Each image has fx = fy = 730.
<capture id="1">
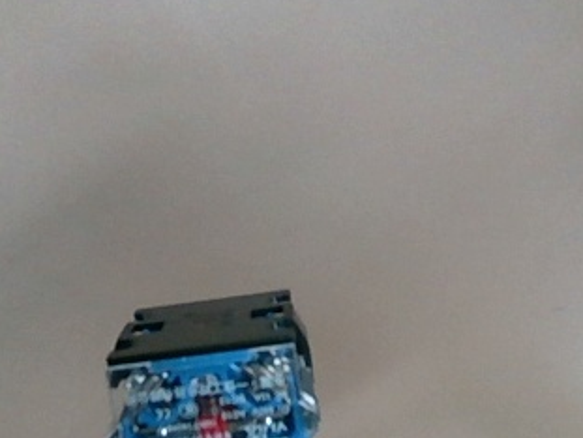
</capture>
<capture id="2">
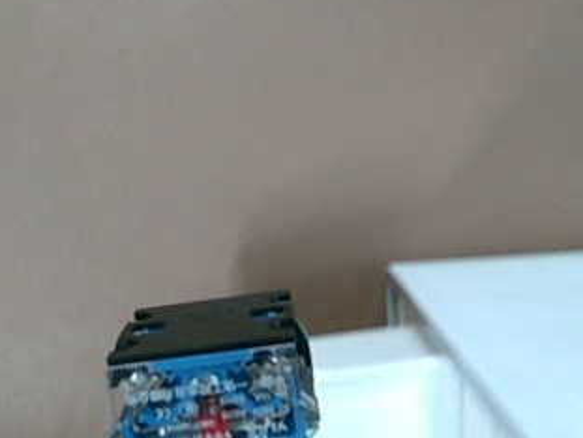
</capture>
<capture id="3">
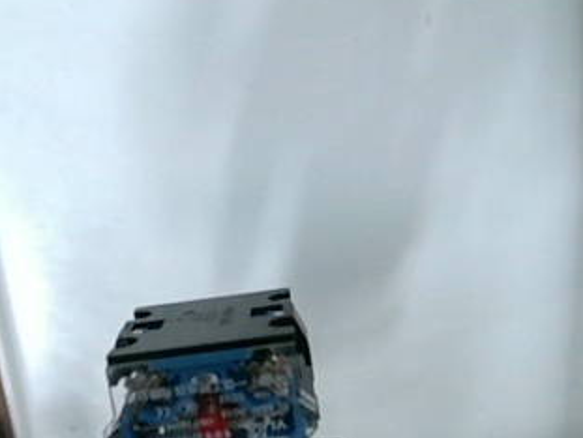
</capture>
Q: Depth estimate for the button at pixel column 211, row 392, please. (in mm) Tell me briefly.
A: Depth: 126 mm.
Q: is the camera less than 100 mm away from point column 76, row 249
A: no
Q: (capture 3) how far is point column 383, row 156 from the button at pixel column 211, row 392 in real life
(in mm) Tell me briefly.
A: Just about 108 mm.
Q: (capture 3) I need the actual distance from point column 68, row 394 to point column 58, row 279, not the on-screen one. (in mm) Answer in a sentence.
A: They're about 38 mm apart.
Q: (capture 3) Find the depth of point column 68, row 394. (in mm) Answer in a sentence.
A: That's 225 mm.
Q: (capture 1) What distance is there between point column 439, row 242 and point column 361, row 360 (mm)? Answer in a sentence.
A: It's about 111 mm.
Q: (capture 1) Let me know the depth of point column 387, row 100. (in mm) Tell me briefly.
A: 499 mm.
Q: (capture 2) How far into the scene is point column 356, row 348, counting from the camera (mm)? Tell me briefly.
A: Somewhere near 438 mm.
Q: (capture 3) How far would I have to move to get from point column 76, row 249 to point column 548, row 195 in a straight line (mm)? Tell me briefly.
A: About 142 mm.
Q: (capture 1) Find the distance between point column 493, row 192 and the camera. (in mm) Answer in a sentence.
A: I'd estimate 533 mm.
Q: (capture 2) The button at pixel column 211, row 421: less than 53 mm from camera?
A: no
